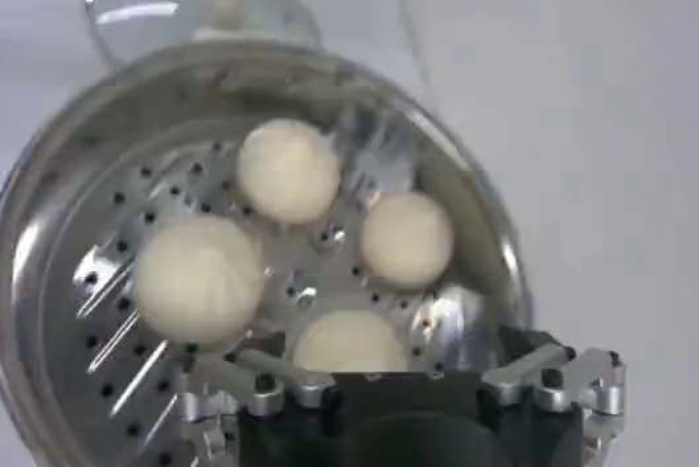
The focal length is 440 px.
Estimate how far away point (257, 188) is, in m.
0.296
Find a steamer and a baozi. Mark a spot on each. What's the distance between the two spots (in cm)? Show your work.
Steamer: at (46, 218), depth ≈ 23.7 cm
Baozi: at (200, 279), depth ≈ 24.0 cm
Offset across the image ≈ 9.0 cm
Depth offset = 24.0 - 23.7 = 0.3 cm
Distance = sqrt(offset across the image^2 + depth offset^2) = sqrt(9.0^2 + 0.3^2) = 9.0 cm
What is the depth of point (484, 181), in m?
0.327
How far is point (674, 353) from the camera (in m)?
0.402
